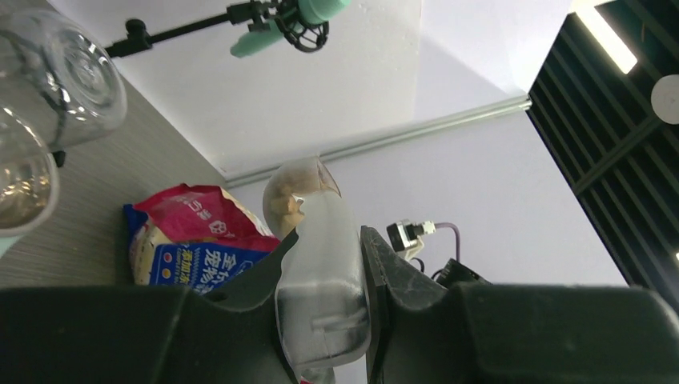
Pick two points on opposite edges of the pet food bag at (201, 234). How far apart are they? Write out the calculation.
Actual size ~ 17.2 cm
Endpoints: (131, 262), (253, 215)
Apparent size = sqrt((253 - 131)**2 + (262 - 215)**2) = 131 px
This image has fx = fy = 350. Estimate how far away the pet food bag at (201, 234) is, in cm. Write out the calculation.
Distance = focal length * actual size / apparent size = 350 * 17.2 / 131 = 46.0 cm
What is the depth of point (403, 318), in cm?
6.1
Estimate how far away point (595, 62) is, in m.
2.19
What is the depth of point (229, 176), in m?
1.04
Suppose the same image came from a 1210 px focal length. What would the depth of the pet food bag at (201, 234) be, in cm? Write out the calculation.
Distance = focal length * actual size / apparent size = 1210 * 17.2 / 131 = 158.9 cm
